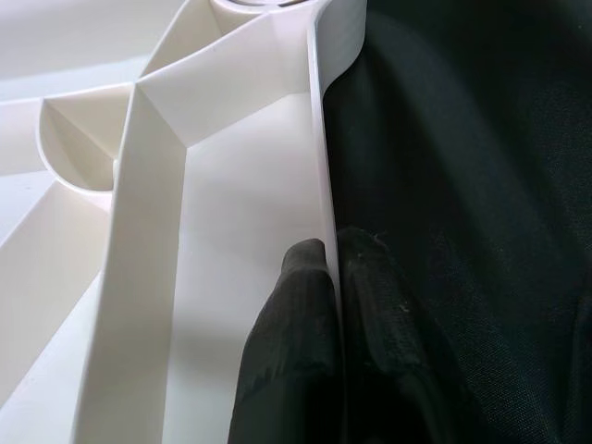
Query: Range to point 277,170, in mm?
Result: roughly 141 mm
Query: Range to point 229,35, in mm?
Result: roughly 129 mm
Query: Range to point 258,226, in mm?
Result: roughly 134 mm
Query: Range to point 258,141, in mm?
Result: roughly 150 mm
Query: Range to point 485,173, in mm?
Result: roughly 114 mm
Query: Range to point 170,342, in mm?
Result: roughly 114 mm
